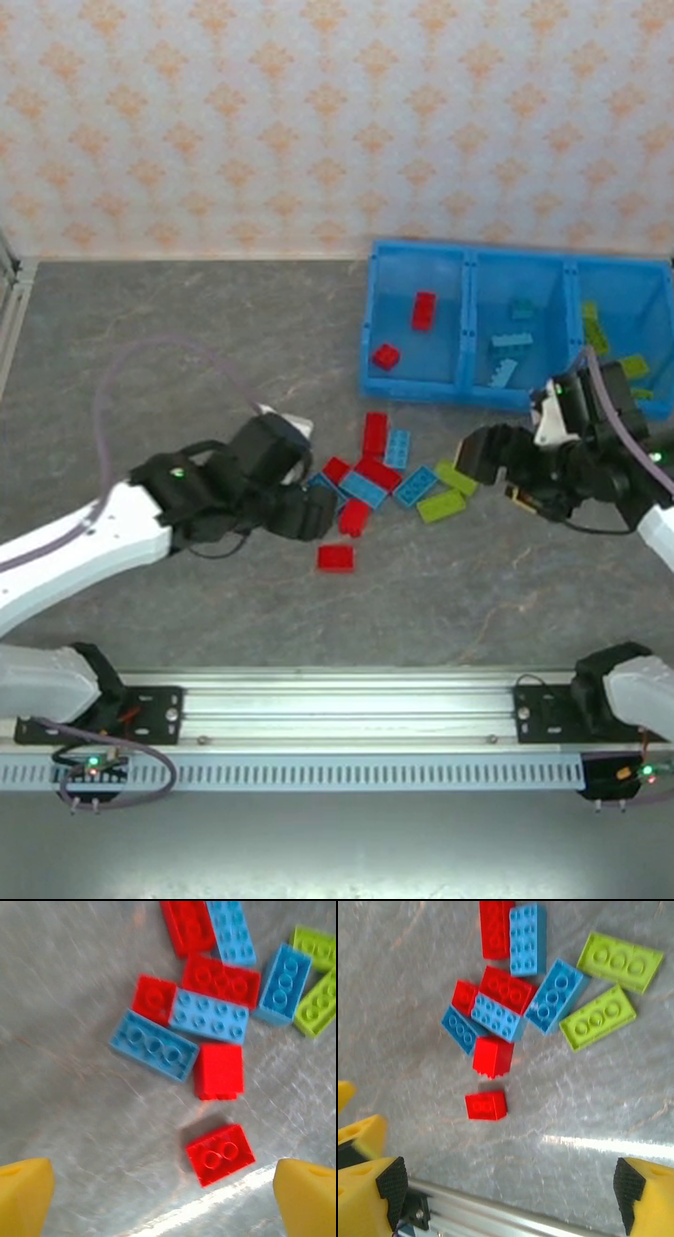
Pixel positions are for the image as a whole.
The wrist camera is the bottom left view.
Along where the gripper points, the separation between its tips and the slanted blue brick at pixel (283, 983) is 18.3cm.
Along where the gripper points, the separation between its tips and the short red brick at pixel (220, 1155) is 9.4cm.
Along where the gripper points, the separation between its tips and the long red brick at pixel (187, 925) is 19.4cm.
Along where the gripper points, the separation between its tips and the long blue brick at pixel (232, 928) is 20.2cm.
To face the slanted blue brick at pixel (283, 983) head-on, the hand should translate 10.6cm right and 3.5cm up.
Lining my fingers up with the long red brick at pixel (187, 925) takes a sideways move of 1.9cm right.
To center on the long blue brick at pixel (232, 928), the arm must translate right.
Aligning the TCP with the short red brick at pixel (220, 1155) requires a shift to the right.
